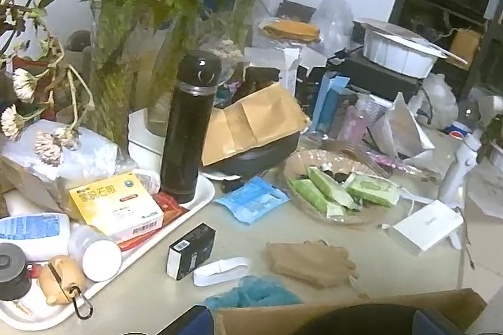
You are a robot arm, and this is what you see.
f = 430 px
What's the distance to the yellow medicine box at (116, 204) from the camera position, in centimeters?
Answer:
55.9 cm.
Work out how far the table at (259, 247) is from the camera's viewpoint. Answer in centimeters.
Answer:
64.8 cm.
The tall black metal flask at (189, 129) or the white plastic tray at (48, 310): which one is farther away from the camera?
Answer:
The tall black metal flask.
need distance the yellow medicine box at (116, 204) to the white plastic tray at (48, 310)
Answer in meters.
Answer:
0.195 m.
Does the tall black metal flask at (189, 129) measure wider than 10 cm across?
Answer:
No.
